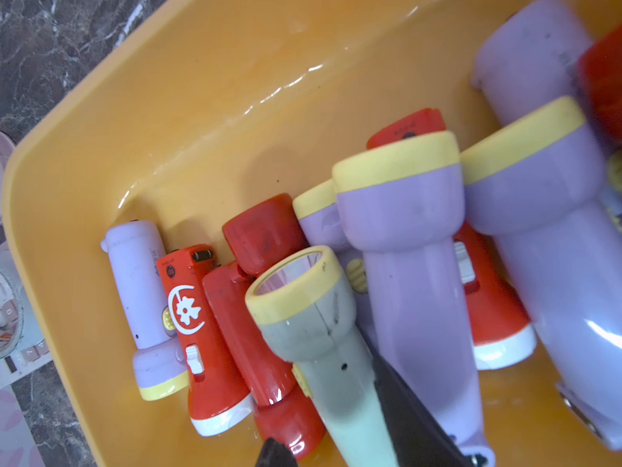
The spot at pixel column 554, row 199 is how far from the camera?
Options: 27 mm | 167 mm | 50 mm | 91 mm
91 mm
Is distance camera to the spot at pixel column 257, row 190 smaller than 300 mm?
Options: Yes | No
Yes
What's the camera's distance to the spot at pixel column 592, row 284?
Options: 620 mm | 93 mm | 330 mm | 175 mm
93 mm
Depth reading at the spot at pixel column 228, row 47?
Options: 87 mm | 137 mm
137 mm
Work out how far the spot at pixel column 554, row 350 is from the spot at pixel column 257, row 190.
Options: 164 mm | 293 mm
164 mm
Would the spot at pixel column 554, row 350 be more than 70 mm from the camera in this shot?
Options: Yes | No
Yes
